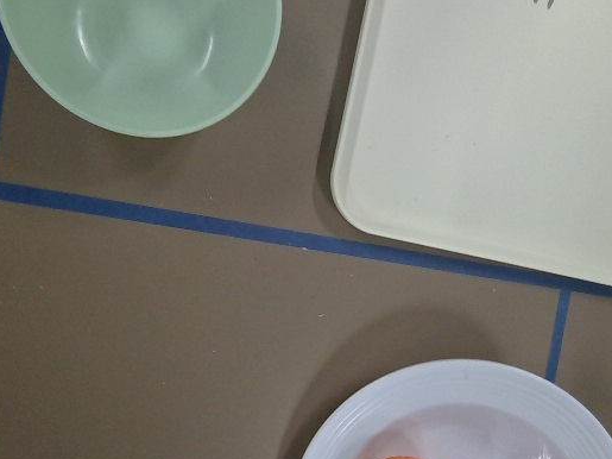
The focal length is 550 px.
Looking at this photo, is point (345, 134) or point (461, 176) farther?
point (461, 176)

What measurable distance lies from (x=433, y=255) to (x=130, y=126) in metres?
0.22

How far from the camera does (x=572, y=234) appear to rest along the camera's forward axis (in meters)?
0.42

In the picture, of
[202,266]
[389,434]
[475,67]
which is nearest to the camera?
[202,266]

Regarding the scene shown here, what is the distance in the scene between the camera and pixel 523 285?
16.18 inches

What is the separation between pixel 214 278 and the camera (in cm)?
34.1

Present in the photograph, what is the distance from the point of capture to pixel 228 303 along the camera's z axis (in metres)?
0.34

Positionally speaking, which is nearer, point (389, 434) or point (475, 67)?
point (389, 434)

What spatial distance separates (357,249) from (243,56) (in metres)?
0.15

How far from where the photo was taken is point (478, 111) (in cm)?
38.8

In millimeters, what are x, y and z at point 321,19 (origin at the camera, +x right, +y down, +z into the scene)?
(9, -131, 350)

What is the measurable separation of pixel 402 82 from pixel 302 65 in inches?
2.69

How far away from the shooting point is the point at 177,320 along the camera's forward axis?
33.5 centimetres

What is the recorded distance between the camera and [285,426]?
1.175ft

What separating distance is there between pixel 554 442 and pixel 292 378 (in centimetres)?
19.6

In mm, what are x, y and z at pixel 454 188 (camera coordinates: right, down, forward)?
(102, -28, 385)

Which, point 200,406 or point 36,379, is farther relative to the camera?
point 200,406

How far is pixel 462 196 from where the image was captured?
1.272ft

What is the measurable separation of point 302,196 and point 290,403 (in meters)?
0.14

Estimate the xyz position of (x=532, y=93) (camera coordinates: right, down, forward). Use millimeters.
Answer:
(160, -96, 401)

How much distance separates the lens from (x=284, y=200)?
35.1cm

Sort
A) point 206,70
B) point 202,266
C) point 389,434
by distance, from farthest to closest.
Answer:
point 389,434, point 202,266, point 206,70

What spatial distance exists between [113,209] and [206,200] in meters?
0.06
